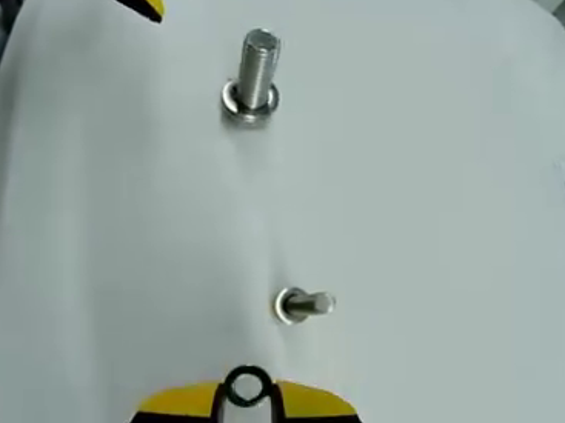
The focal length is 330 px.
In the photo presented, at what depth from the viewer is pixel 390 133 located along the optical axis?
9.17 inches

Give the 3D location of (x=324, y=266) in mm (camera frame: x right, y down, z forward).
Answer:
(25, 32, 192)

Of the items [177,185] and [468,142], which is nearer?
[177,185]

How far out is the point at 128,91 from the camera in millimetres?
200

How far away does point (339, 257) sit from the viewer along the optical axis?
0.195 metres

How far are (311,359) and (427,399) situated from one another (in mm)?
94

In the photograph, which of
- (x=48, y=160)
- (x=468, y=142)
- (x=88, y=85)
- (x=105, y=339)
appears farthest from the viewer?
(x=468, y=142)

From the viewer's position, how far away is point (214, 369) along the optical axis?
161mm

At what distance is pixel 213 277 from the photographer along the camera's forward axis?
0.578ft

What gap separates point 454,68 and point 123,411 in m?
0.403

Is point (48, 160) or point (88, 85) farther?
point (88, 85)

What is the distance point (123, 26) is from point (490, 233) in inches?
13.54

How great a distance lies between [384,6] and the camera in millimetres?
292

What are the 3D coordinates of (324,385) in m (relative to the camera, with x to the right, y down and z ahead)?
(0.027, 0.100, 0.171)

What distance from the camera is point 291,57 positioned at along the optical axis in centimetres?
23.6

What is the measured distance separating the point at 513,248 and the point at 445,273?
0.302 ft

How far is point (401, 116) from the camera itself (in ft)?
0.791

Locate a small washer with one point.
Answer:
(248, 388)
